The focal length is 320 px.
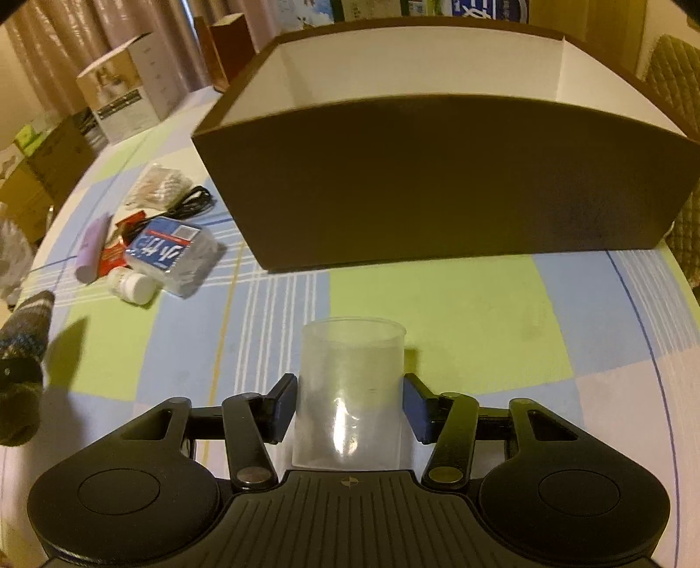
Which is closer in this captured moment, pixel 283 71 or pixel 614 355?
pixel 614 355

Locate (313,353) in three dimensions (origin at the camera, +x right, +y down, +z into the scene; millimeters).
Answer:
(-15, 21, 135)

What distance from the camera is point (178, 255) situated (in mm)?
228

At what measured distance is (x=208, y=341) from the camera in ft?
0.710

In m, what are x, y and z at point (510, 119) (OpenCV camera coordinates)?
(0.078, -0.089, 0.127)

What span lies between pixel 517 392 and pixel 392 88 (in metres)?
0.345

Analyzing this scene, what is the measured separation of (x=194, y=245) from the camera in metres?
0.238

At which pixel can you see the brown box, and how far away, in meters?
(438,184), 0.167 meters

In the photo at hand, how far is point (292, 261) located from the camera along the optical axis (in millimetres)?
227

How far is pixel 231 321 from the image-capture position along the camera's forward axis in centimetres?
22.3

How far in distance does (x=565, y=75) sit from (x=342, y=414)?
0.438 metres

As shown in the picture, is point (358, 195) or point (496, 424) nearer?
point (496, 424)

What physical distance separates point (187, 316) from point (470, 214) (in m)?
0.212

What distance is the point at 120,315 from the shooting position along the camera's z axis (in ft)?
0.804

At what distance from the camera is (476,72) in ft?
0.963

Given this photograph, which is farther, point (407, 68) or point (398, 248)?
point (407, 68)

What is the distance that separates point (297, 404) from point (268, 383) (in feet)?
0.227

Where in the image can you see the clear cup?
(350,385)

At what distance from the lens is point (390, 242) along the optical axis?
0.209 m
